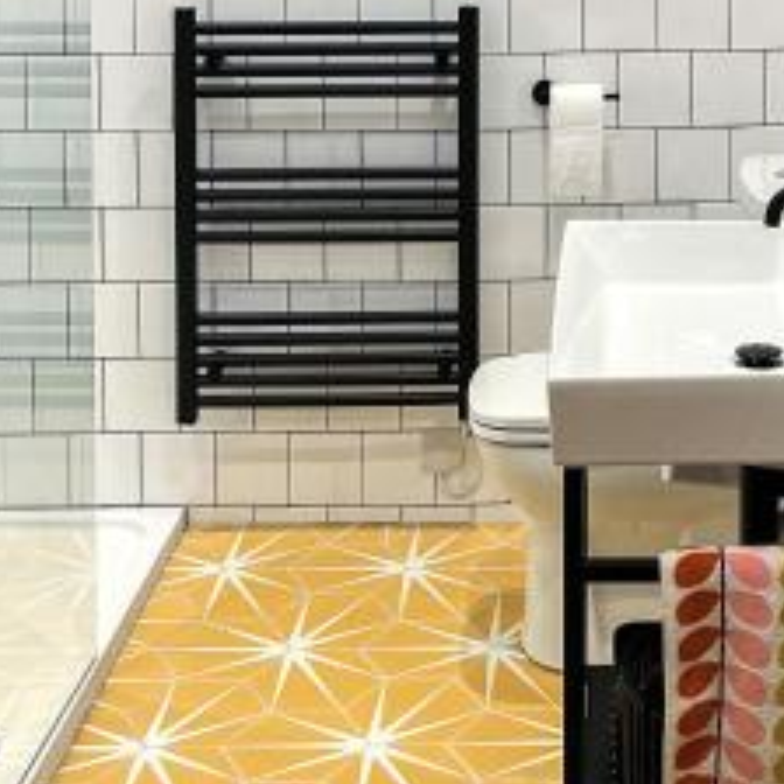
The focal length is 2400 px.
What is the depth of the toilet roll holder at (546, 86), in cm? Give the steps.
Edges: (530, 89), (618, 102)
True span ≈ 17.5 cm
Apparent span = √((618 - 530)² + (102 - 89)²) = 89 px
Distance from the camera = focal length · true span / apparent span = 2400 · 17.5 / 89 = 471.9 cm
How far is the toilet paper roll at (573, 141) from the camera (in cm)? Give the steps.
Edges: (577, 83), (574, 200)
True span ≈ 22.7 cm
Apparent span = √((577 - 574)² + (200 - 83)²) = 117 px
Distance from the camera = focal length · true span / apparent span = 2400 · 22.7 / 117 = 465.6 cm
